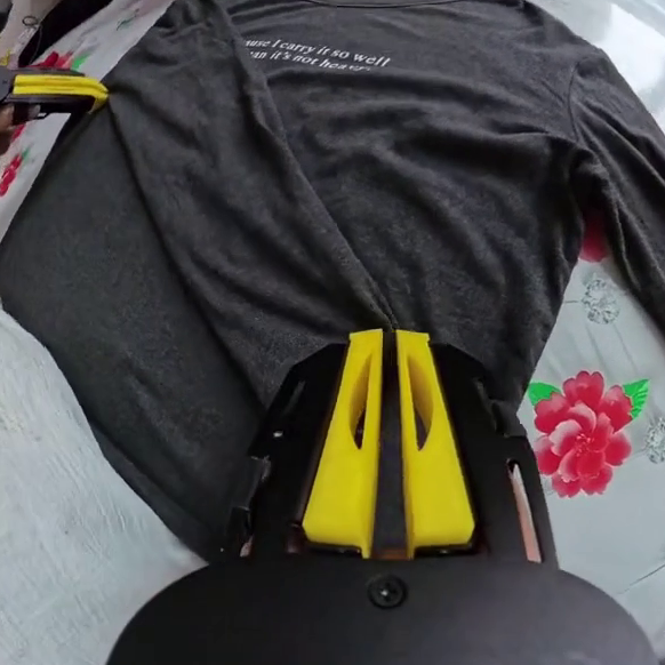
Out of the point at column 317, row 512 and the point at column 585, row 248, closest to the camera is the point at column 317, row 512.
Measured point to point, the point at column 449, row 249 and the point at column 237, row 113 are 19.9 cm apart.
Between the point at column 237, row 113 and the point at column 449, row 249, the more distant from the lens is the point at column 237, row 113.
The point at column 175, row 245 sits 21.7 cm from the camera.
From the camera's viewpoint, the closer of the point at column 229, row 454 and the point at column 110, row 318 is the point at column 229, row 454.
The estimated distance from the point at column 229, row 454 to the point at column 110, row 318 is 14.3 cm.
